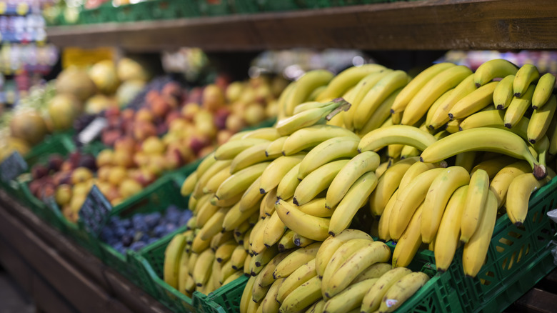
The point at 325,19 appears at a camera distance of 1.69 metres.
The banana near 483,144 lies at roughly 1.19 metres from the camera.
Out of the point at 406,136 and the price label card near 95,211, closest to the camera is the point at 406,136.
In camera coordinates, the point at 483,137 has a depth of 1.19 metres.
